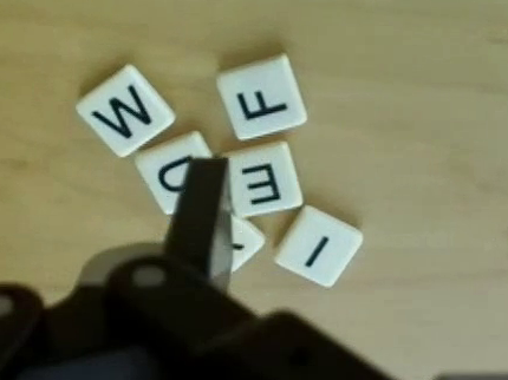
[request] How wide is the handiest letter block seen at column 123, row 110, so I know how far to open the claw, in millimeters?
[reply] 19
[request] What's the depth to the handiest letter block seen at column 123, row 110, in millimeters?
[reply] 220
